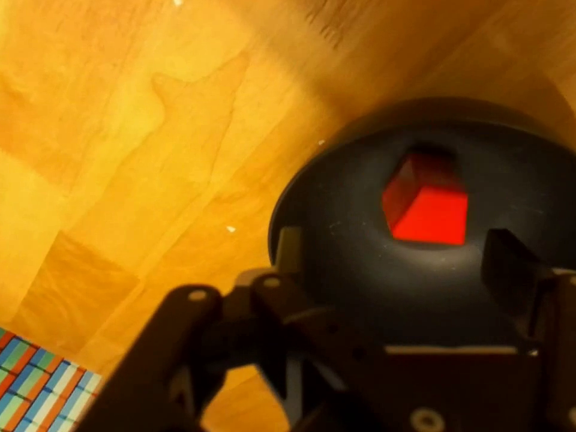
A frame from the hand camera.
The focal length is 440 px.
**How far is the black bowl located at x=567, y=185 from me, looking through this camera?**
About 20.5 centimeters.

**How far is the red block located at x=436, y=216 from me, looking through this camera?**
About 21.6 centimeters.

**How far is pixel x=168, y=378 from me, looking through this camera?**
About 8.6 centimeters.

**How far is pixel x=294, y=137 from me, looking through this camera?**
About 26.1 centimeters.

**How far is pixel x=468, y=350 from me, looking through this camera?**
About 9.5 centimeters.

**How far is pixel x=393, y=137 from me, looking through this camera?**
About 23.4 centimeters.

